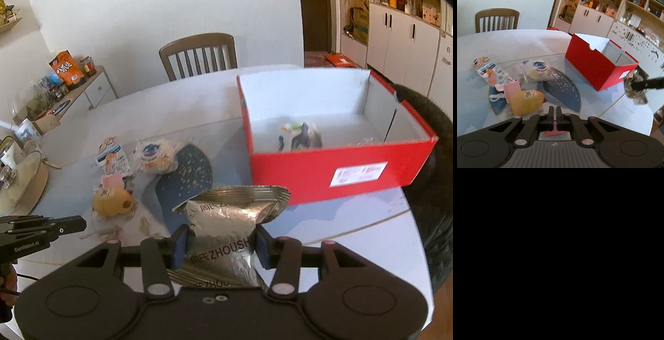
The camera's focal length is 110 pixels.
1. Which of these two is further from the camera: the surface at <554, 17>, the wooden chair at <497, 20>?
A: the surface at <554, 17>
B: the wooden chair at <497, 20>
A
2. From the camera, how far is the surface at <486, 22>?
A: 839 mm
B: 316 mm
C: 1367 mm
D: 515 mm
A
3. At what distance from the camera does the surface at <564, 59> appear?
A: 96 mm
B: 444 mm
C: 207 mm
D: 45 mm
B
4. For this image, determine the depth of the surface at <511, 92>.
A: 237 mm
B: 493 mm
A
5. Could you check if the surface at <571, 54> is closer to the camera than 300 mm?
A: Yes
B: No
B
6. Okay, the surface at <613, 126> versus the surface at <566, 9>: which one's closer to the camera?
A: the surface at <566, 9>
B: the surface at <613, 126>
B
